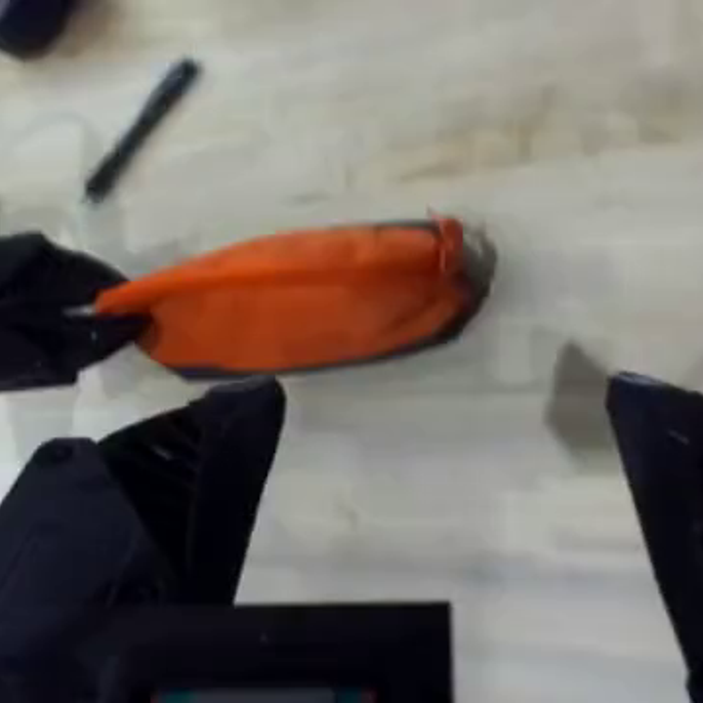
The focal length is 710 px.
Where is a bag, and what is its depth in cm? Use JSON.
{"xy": [334, 295], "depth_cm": 37.8}
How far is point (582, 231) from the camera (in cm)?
40.4
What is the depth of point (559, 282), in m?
0.409
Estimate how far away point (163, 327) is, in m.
0.423
